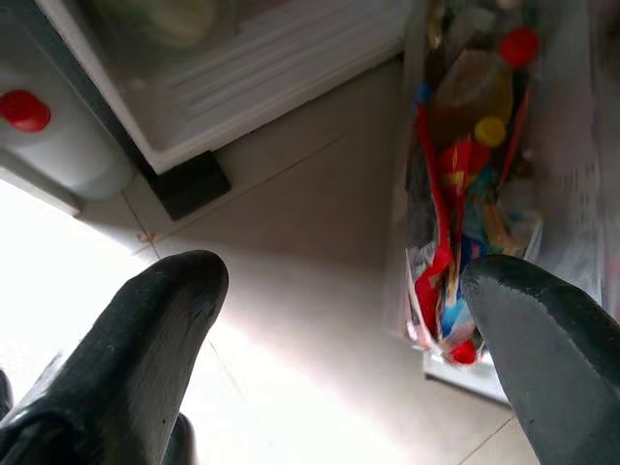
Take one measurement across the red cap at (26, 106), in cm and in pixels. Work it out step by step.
True size ≈ 4.3 cm
Edges: (26, 90), (26, 132)
Size in pixels = 132 - 90 = 42 px
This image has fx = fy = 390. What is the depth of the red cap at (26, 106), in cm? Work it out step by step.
Distance = focal length × true size / size in pixels = 390 × 4.3 / 42 = 39.9 cm
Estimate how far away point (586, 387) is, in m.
0.062
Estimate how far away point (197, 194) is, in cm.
63.4
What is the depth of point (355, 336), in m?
0.648
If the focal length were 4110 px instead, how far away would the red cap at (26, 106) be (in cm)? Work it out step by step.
Distance = focal length × true size / size in pixels = 4110 × 4.3 / 42 = 420.8 cm
